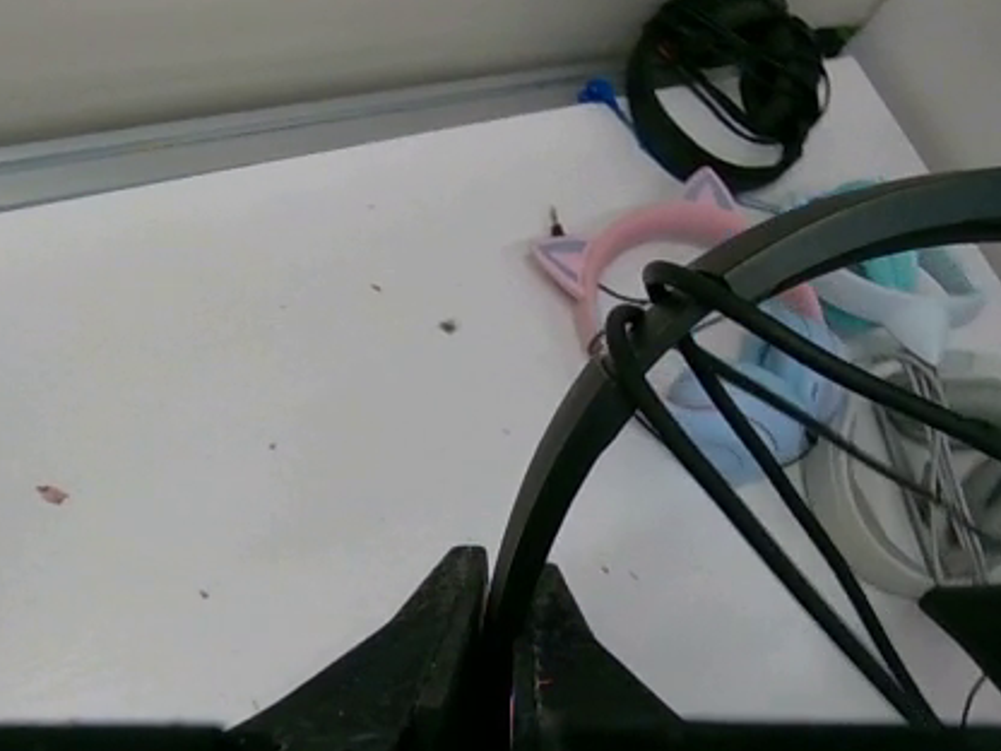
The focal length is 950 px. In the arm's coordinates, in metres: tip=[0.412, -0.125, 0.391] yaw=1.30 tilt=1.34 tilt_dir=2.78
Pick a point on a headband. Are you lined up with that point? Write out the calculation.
Headband: pixel (901, 205)
Where the gripper would land if it went straight down: (500, 573)
Error right in the image ≈ 0.020 m
Error up in the image ≈ 0.021 m
Image right, in the arm's axes = (cos(yaw), sin(yaw)) = (cos(1.30), sin(1.30)) = (0.267, 0.964)
Image up, in the arm's axes = (-sin(yaw), cos(yaw)) = (-0.964, 0.267)
Move = error right × image right + error up × image up = 0.020 × (0.267, 0.964) + 0.021 × (-0.964, 0.267) = (-0.015, 0.025) m
New position = tip + move = (0.412, -0.125) + (-0.015, 0.025) = (0.397, -0.100) m
Distance to move = √((-0.015)² + 0.025²) = 0.029 m
Lined up (within 0.02 m)? 0.029 ≥ 0.02, so no
